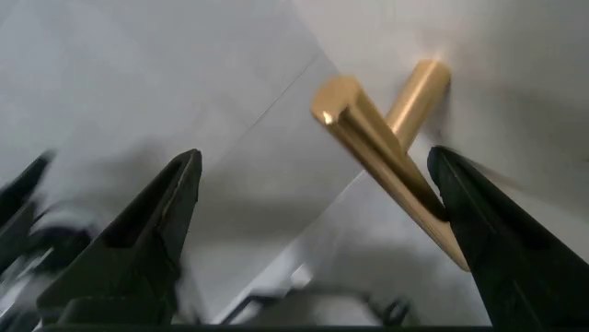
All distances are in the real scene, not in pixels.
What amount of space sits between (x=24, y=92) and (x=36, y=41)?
8.6 cm

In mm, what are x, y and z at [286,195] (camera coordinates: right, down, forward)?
(-18, 78, 809)

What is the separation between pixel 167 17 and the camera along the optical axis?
0.465 metres

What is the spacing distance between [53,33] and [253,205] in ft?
1.685

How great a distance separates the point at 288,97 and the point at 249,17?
0.175 meters

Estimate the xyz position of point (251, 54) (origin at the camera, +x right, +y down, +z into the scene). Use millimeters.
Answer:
(-75, -201, 545)

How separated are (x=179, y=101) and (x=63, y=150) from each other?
20.9 cm

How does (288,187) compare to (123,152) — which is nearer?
(123,152)

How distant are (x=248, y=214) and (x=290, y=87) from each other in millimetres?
353

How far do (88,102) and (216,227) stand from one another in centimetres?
40.8

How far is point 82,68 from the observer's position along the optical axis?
0.453 metres

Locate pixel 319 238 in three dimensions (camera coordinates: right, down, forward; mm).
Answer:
(78, 212, 901)

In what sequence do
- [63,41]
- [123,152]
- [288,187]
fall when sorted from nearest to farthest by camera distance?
[63,41], [123,152], [288,187]

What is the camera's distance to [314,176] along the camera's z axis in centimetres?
80.7

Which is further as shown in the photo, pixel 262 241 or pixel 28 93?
pixel 262 241

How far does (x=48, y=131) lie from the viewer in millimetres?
491

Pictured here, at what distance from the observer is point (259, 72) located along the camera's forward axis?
0.570 meters

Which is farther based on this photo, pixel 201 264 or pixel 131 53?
pixel 201 264

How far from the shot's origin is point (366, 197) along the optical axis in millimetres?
866

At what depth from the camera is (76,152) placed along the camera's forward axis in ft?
1.733

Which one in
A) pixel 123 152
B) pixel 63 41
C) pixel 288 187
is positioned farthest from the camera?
pixel 288 187

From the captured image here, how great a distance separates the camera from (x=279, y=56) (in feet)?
1.852

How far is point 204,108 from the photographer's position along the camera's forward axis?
0.574 m
